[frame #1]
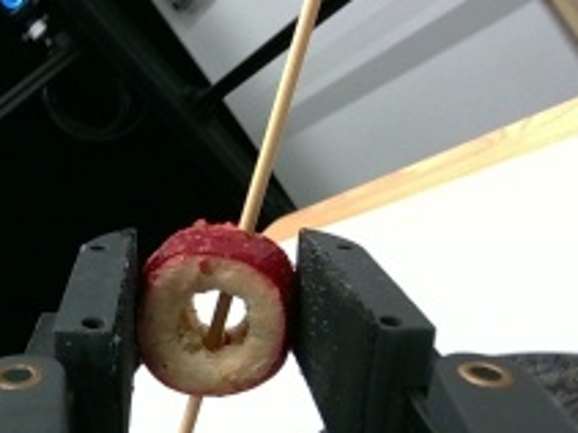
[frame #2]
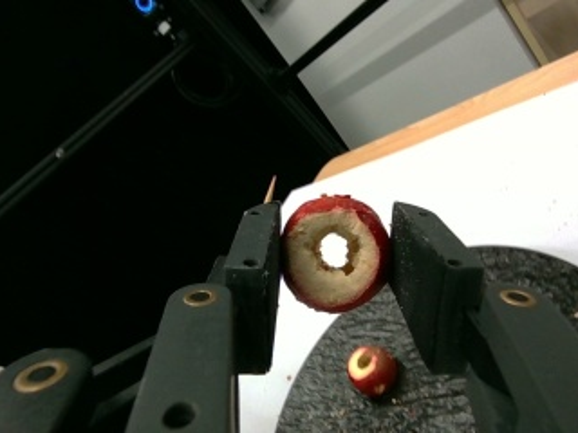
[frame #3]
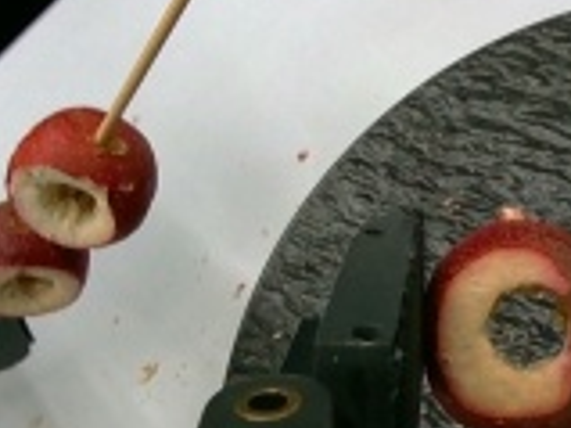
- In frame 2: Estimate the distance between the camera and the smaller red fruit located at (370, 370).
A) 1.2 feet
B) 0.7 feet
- B)
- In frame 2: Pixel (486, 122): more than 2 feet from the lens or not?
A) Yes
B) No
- B)
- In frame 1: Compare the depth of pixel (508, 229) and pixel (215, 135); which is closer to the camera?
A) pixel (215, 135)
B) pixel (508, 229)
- B)
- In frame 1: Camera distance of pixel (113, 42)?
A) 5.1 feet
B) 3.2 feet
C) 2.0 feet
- A)
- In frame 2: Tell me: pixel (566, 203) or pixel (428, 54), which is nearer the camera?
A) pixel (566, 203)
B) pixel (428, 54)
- A)
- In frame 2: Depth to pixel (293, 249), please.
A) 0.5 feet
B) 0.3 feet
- B)
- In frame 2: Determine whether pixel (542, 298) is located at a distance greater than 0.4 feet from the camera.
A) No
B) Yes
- A)
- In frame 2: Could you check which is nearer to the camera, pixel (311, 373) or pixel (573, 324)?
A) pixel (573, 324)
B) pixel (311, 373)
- A)
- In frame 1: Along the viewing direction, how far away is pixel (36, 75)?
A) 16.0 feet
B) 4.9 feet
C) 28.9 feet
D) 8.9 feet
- B)
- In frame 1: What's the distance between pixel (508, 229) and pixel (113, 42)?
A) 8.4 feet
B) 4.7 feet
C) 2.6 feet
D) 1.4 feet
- B)
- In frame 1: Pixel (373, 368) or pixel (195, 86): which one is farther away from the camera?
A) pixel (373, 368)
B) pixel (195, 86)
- B)
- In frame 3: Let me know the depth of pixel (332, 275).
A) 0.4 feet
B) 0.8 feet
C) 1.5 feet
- B)
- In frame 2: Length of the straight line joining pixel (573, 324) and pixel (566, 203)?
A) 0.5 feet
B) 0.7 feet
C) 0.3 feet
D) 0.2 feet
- C)
